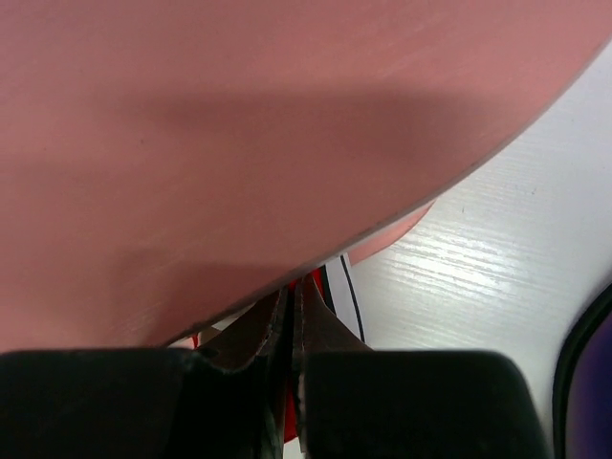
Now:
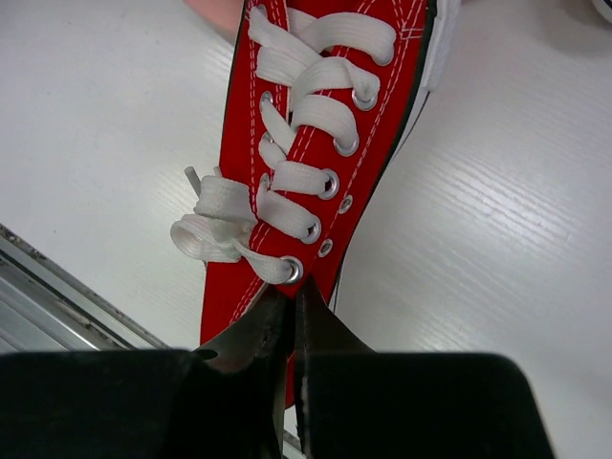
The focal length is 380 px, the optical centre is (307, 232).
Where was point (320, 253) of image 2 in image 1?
moved
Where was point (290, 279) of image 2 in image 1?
moved
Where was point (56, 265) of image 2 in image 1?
out of view
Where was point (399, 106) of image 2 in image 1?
moved
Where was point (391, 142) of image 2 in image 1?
moved
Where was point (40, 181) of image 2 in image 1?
out of view
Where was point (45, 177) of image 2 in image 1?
out of view
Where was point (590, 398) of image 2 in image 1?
out of view
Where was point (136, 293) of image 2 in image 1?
out of view
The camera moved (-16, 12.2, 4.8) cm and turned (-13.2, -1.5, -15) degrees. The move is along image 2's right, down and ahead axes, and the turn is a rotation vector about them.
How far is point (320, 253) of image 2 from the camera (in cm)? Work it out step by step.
Match in image 1: it moved, so can't triangulate
Depth: about 13.1 cm
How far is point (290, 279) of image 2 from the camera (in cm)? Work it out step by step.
Match in image 1: it moved, so can't triangulate
Depth: about 12.5 cm
